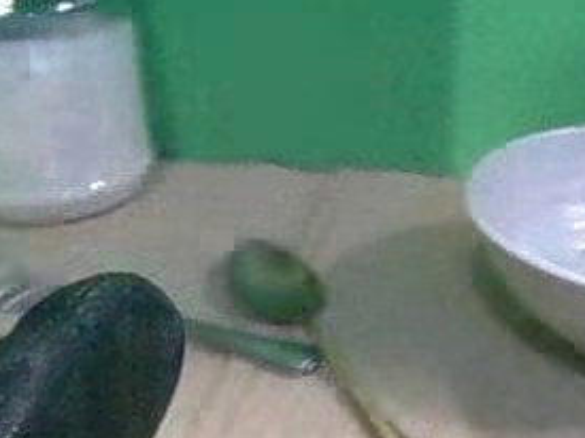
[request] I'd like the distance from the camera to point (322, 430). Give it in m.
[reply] The camera is 0.297 m from point (322, 430).
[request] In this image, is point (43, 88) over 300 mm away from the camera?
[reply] yes
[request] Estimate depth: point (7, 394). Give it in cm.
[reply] It's 7.1 cm away.
